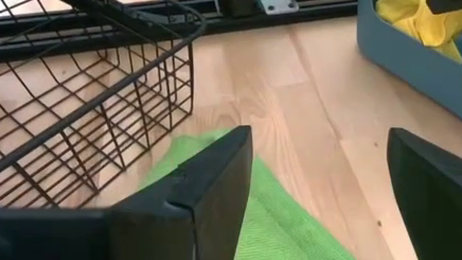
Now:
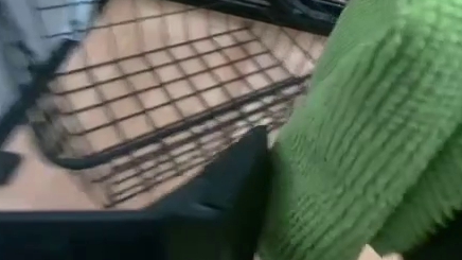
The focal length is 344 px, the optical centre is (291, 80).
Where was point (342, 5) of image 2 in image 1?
out of view
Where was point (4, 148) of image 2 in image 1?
out of view
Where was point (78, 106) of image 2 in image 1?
out of view
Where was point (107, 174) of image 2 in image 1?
out of view
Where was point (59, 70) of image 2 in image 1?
out of view
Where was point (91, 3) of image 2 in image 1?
out of view
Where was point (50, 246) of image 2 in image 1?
on the gripper
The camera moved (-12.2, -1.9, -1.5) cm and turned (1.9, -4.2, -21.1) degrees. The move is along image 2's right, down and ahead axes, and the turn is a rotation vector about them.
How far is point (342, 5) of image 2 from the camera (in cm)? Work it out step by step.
In image 1: out of view, so can't triangulate
Estimated depth ≈ 52.0 cm
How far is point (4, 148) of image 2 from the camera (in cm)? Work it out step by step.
In image 1: out of view, so can't triangulate
Estimated depth ≈ 27.1 cm
